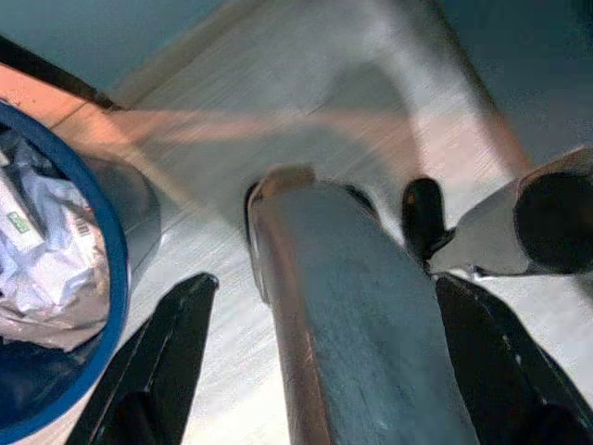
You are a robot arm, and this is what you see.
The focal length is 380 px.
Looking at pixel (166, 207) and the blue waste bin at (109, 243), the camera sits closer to the blue waste bin at (109, 243).
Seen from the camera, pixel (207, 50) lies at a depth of 21.5 inches.
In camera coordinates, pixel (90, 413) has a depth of 2.6 inches.
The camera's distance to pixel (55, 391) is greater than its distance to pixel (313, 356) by 7.6 inches.
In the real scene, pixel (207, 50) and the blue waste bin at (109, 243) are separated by 14.6 inches, point to point.
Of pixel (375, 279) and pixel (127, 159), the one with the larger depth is pixel (127, 159).
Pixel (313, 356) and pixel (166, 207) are 19.4 inches apart.
